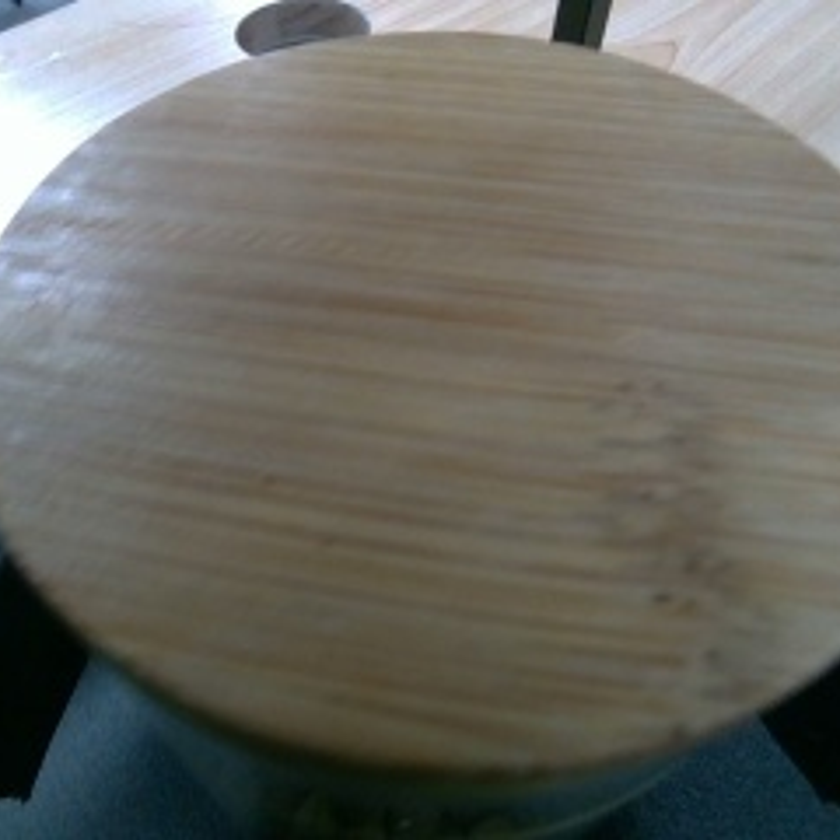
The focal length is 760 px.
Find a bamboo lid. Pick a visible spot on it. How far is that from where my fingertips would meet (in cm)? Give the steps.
Where the fingertips would meet: pixel (383, 470), depth: about 11.4 cm
Bamboo lid: pixel (463, 397), depth: about 4.5 cm
Ahead = object depth - fingertip depth = 4.5 - 11.4 = -6.9 cm
Right of the fingertips: about -0.1 cm
Down from the fingertips: about -0.9 cm
Total distance = sqrt(ahead^2 + right^2 + down^2) = sqrt((-6.9)^2 + (-0.1)^2 + (-0.9)^2) = 7.0 cm
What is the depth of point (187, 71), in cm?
26.5
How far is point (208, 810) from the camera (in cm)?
11.2
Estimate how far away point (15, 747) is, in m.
0.07
